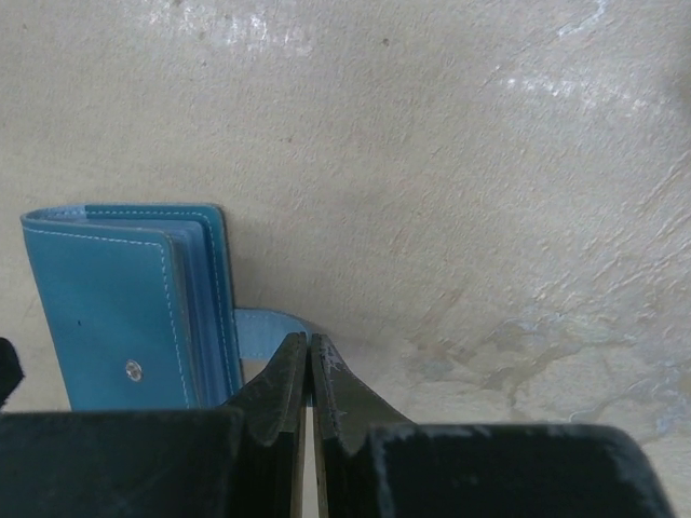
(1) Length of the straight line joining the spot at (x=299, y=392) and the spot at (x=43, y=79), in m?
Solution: 0.154
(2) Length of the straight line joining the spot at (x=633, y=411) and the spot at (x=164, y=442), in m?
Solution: 0.177
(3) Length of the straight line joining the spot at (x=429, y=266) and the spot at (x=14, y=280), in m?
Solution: 0.178
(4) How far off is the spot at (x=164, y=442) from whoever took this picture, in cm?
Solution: 3.1
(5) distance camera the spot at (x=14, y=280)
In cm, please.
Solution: 19.7
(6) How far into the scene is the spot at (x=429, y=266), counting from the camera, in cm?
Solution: 16.0
